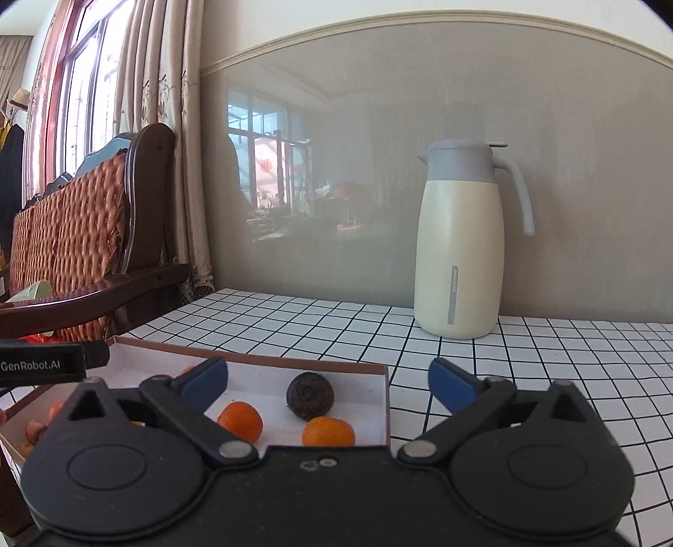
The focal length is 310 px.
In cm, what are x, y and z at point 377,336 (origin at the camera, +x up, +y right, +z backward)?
(-7.2, 6.8, -43.8)

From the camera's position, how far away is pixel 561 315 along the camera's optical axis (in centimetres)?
45.2

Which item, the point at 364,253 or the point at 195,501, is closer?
the point at 195,501

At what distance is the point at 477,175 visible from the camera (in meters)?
0.358

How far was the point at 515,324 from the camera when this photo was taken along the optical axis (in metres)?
0.435

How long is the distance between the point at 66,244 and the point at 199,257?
474mm

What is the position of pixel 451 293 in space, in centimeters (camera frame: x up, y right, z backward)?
(-1.1, 16.0, -39.1)

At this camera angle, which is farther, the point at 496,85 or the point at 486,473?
the point at 496,85

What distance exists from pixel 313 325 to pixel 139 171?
1.627ft

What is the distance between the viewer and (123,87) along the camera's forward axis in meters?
0.627

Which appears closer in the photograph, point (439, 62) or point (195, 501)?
point (195, 501)

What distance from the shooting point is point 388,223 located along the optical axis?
0.548 m

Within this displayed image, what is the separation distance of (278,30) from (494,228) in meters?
0.625

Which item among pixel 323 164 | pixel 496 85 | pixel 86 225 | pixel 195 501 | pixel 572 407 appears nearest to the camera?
pixel 195 501

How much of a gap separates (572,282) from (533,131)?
0.887 ft

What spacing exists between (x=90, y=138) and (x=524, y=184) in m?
1.665

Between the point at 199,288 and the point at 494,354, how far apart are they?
63.4 cm

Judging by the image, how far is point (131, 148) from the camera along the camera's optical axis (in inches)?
21.22

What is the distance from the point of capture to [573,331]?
384mm

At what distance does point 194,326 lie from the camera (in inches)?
19.13

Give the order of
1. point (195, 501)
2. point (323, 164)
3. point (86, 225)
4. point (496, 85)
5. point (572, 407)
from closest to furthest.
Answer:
point (195, 501) < point (572, 407) < point (496, 85) < point (323, 164) < point (86, 225)

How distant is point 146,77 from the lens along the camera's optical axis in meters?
0.584

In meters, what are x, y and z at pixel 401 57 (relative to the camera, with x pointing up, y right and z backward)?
(0.419, 0.132, -0.454)
